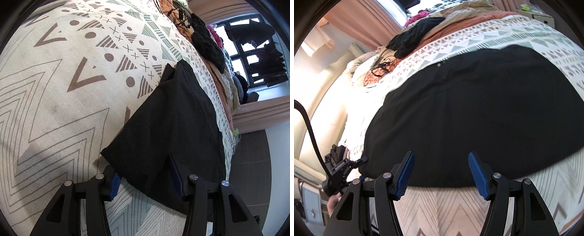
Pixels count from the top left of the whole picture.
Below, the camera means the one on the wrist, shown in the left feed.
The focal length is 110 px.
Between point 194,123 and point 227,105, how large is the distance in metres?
0.939

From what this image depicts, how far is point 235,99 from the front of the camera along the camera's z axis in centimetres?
93.5

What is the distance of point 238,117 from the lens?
4.127ft

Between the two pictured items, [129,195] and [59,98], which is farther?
[129,195]

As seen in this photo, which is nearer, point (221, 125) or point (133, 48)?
point (133, 48)

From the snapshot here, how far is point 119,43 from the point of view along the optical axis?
0.462 ft

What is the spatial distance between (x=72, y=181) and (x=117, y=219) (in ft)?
0.250

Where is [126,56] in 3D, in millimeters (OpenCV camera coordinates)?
(-28, -108, 147)

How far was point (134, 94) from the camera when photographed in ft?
0.466

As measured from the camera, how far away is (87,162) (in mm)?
88

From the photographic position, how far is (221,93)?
70.1 centimetres

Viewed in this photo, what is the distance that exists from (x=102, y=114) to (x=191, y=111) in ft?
0.551

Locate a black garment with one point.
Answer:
[168,116]

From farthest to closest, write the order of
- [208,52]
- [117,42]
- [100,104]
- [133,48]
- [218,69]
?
[218,69]
[208,52]
[133,48]
[117,42]
[100,104]

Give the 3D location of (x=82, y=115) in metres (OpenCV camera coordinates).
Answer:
(-0.058, -0.010, 0.091)

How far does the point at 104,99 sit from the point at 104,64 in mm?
48

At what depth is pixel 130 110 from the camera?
5.30 inches

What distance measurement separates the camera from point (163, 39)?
10.62 inches
